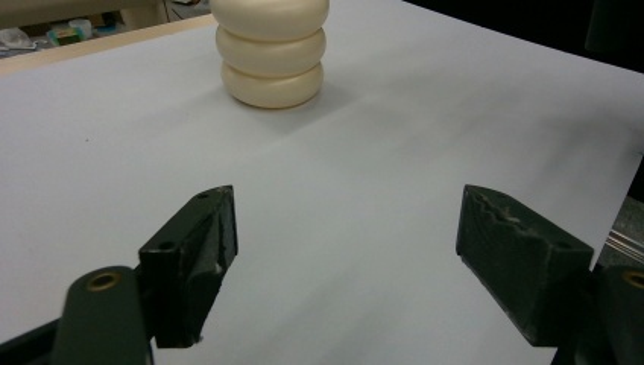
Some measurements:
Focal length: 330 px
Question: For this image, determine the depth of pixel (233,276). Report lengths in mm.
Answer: I'd estimate 193 millimetres.

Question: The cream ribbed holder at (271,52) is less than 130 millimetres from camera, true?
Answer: No.

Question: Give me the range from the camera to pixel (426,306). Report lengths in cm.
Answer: Depth: 18.8 centimetres.

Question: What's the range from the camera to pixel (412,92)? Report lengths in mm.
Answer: 369 millimetres from the camera.

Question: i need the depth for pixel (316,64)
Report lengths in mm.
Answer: Estimated at 314 millimetres.

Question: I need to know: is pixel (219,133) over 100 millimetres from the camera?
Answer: Yes.

